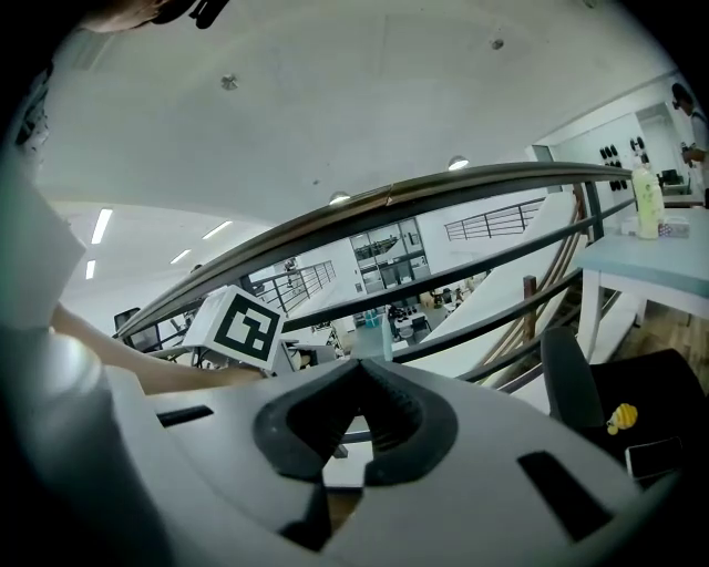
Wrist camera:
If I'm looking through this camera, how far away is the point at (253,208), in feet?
9.1
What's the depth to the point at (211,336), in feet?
0.4
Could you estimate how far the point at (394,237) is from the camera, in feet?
21.8
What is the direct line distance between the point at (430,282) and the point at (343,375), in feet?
1.1
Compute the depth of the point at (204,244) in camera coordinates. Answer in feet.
13.1
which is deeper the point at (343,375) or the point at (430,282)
point at (430,282)
